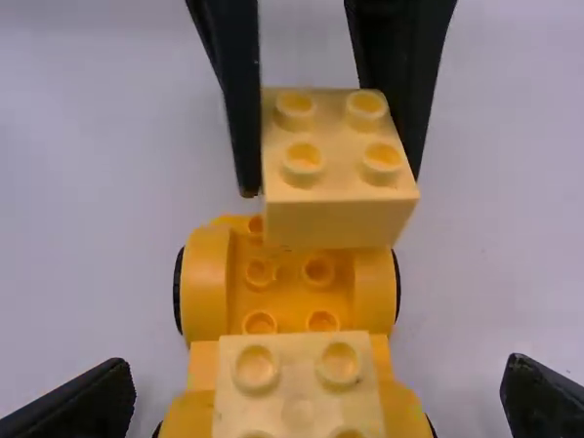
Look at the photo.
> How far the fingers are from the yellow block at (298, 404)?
0.9 in
